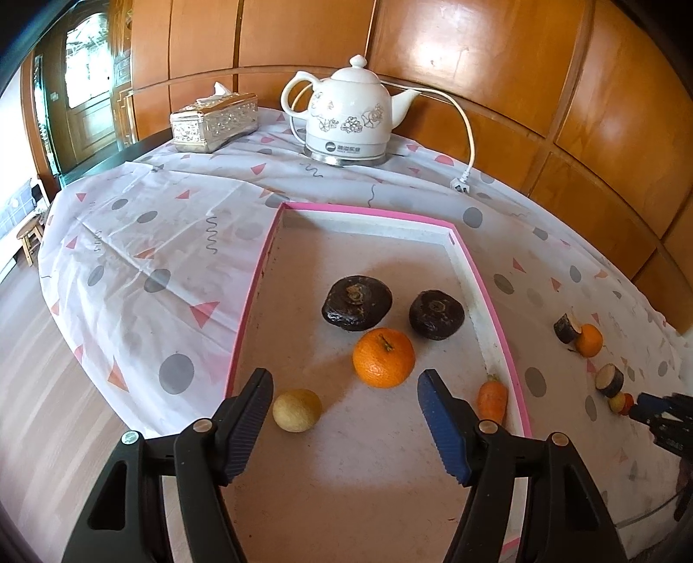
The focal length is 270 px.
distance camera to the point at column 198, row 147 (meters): 0.40
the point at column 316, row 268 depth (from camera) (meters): 0.23
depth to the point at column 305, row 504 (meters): 0.12
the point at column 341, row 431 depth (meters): 0.15
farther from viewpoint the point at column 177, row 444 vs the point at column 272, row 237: point at column 272, row 237
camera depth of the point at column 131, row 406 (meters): 0.15
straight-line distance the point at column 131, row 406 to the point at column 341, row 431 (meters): 0.17
